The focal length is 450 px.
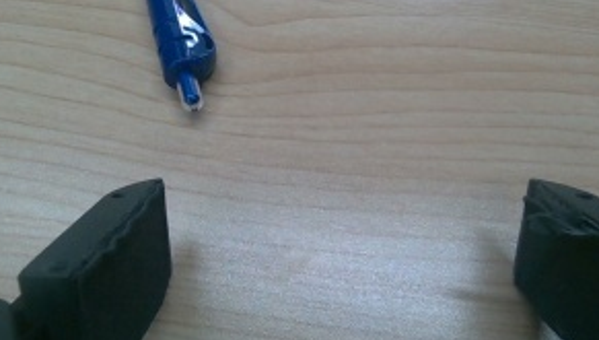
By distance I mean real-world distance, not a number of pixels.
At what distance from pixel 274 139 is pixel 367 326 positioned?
0.05m

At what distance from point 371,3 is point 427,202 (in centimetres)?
7.2

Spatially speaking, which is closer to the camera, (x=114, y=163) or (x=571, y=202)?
(x=571, y=202)

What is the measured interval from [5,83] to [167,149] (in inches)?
2.21

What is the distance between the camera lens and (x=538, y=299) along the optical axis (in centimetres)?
8.5

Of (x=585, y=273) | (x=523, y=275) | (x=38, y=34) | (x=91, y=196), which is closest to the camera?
(x=585, y=273)

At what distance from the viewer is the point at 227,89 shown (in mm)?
129

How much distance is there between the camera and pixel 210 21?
14.3 cm

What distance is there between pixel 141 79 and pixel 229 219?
0.174 feet

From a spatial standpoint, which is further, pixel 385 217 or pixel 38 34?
pixel 38 34

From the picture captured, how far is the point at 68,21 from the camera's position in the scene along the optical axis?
14.4 centimetres

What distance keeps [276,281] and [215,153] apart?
0.125 ft

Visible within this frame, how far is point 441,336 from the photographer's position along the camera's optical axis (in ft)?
0.32

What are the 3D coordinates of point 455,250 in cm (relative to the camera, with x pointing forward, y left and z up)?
(10.6, -3.7, -1.9)

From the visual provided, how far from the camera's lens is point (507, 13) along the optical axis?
0.14 metres

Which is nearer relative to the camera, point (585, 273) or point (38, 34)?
point (585, 273)

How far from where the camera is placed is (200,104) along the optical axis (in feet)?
0.40

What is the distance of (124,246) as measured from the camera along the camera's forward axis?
7.2 centimetres

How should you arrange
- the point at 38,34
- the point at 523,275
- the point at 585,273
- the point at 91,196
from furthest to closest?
the point at 38,34, the point at 91,196, the point at 523,275, the point at 585,273

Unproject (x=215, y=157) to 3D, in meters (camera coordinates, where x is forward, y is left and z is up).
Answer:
(0.118, 0.022, 0.003)

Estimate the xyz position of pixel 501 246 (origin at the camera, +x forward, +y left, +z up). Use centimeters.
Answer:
(10.7, -4.9, -1.8)

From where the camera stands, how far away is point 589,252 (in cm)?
6.9

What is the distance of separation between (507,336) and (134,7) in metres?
0.14
